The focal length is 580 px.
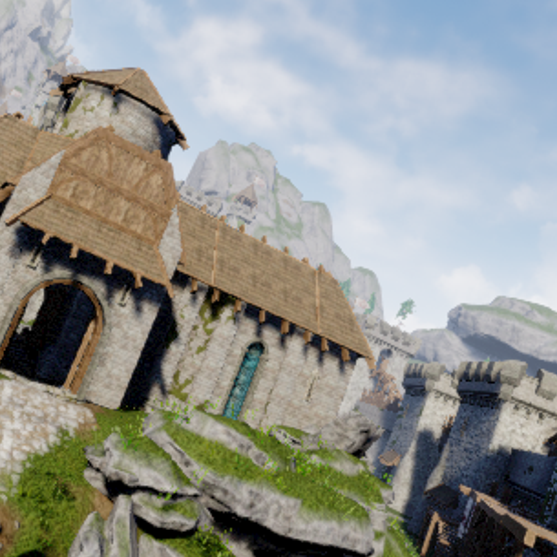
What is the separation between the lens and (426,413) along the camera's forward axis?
7275cm

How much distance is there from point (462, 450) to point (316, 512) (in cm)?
4387

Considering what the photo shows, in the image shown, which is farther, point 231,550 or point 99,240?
point 99,240

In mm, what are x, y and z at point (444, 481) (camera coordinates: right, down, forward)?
(14799, 18880, 59259)

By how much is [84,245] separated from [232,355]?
9.74 m

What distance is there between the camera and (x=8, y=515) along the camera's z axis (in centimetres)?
1231

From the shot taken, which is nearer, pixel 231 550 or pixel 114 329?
pixel 231 550

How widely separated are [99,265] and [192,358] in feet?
23.4

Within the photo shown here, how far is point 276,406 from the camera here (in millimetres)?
27488

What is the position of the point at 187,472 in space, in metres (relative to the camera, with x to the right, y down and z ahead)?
(-2.62, 5.31, 16.06)

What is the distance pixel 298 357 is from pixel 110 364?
10.3 metres

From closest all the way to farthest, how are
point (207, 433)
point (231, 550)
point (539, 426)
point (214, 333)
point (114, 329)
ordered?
point (231, 550) < point (207, 433) < point (114, 329) < point (214, 333) < point (539, 426)

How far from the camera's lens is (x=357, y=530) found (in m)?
19.1

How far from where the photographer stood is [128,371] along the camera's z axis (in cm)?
2071

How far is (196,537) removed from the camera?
15.0 metres

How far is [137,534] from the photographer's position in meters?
14.8

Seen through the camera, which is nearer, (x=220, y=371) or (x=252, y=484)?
(x=252, y=484)

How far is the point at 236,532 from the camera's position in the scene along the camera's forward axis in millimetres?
16895

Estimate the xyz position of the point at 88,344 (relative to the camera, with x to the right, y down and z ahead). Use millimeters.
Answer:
(-7036, 2413, 20610)

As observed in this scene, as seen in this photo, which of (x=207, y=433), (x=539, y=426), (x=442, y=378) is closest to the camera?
(x=207, y=433)

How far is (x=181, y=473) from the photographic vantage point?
15.9 meters

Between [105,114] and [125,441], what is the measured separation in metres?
14.1

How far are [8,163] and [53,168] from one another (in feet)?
11.4
